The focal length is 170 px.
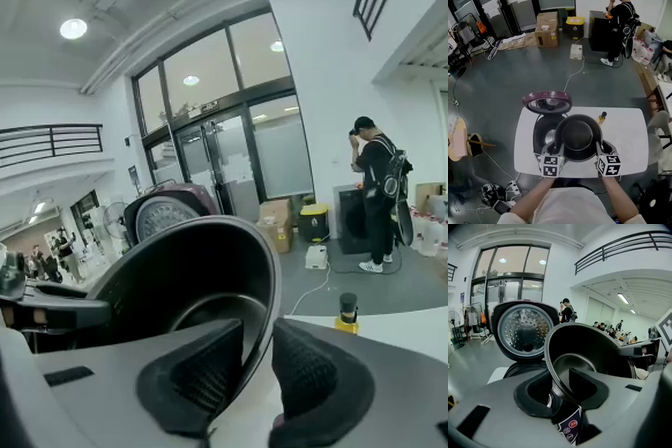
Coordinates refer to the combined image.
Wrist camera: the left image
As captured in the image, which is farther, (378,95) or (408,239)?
(378,95)

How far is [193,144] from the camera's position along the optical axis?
11.419 feet

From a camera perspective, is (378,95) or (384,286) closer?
(384,286)

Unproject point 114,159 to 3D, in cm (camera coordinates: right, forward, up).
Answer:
(-283.7, 415.9, 163.0)

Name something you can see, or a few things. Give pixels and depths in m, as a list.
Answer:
- pot (188,275): 0.213 m

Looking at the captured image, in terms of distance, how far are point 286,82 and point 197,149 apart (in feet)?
6.727

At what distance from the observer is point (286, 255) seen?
2.372 meters

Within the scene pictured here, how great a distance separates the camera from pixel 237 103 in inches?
110.16

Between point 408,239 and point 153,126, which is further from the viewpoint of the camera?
point 153,126

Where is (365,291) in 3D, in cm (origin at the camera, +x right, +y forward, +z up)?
(130.7, 123.3, -64.1)

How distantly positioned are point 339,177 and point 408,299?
1979 mm

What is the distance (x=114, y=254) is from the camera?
451.2cm

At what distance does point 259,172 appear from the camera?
3085mm

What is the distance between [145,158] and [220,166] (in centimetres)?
200.7

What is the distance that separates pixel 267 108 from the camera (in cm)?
268.2

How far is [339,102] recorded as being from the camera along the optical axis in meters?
1.932

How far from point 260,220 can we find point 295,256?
774 mm

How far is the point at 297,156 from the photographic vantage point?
106.67 inches
